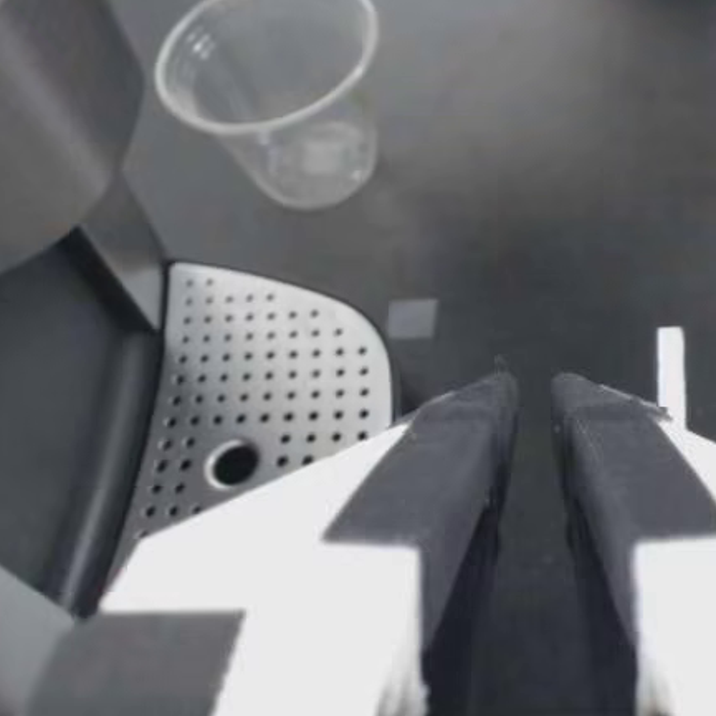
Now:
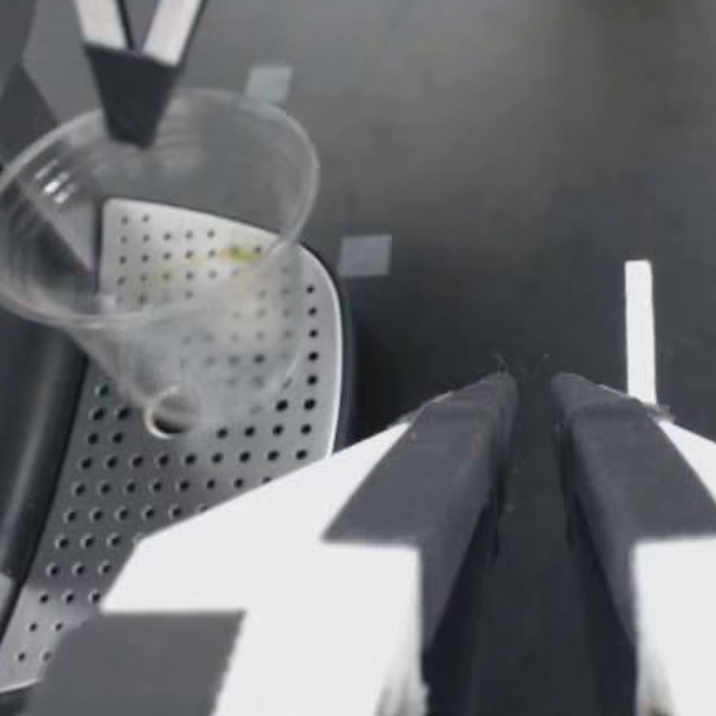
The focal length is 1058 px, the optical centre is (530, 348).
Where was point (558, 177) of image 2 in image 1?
[594, 248]
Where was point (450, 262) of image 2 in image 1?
[492, 326]
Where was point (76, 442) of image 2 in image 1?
[140, 493]
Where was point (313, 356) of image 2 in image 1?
[364, 413]
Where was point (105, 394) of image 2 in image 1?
[167, 448]
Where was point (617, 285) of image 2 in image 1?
[651, 350]
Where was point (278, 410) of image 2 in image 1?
hidden
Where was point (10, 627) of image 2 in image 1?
hidden
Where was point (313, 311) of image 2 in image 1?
[364, 371]
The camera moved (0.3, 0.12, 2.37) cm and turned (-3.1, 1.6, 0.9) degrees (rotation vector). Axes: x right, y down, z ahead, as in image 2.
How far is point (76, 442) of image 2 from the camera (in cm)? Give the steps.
In image 1: (140, 493)
Lens distortion: small
Corrected for the turn = (140, 493) rotated by (3.1, -1.6, -0.9) degrees = (110, 443)
Parallax in x = 110 − 76 = 34 px
Pixels from centre = 110 − 530 = -420 px
Depth = (focal length × move right − pixels from centre × move ahead) / parallax = (1058 × 0.3 − (-420) × 2.37) / 34 = (317.4 − (-995.4)) / 34 = 1312.8 / 34 = 38.6 cm
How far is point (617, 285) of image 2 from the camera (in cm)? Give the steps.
In image 1: (651, 350)
Lens distortion: small
Corrected for the turn = (651, 350) rotated by (3.1, -1.6, -0.9) degrees = (621, 291)
Parallax in y = 291 − 285 = 6 px, too small to triangulate
Depth by eye ≈ 40.4 cm
